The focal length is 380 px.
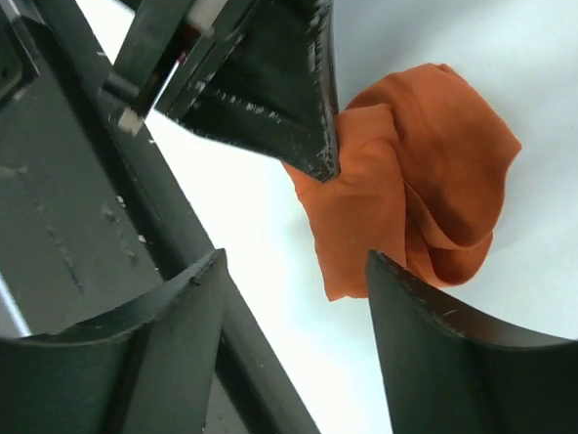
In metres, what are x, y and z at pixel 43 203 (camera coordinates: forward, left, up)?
(0.277, 0.173, 0.009)

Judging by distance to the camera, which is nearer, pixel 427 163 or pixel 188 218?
pixel 427 163

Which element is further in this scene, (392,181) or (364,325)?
(364,325)

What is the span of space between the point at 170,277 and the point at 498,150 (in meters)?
0.207

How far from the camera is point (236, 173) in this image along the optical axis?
0.238 metres

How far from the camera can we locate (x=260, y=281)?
0.787 feet

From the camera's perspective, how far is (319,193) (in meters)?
0.194

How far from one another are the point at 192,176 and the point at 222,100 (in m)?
0.096

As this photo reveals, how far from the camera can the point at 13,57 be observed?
268mm

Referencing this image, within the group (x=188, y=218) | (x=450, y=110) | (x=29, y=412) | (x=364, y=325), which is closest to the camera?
(x=29, y=412)

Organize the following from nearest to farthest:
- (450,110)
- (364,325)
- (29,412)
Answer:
(29,412) < (450,110) < (364,325)

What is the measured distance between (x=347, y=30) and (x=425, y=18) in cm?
4.1

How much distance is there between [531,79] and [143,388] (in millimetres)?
211

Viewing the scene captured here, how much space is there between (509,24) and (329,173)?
0.116 meters

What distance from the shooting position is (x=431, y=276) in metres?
0.191

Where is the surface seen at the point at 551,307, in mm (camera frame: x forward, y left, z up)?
(194, -134, -46)

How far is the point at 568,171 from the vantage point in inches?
7.33

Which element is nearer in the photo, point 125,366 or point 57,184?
point 125,366

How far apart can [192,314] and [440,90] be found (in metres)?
0.151

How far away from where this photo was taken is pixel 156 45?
12.0 cm

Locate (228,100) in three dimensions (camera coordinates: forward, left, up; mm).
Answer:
(159, 24, 48)

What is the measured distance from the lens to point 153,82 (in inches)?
5.37

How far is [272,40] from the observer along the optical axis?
0.438 ft
